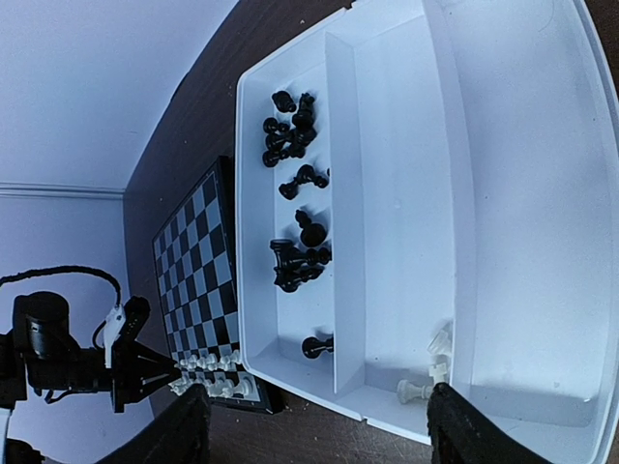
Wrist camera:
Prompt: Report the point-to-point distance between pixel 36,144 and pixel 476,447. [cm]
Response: about 86.9 centimetres

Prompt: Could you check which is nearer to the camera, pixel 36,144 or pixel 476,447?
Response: pixel 476,447

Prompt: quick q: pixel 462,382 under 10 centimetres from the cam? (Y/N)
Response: N

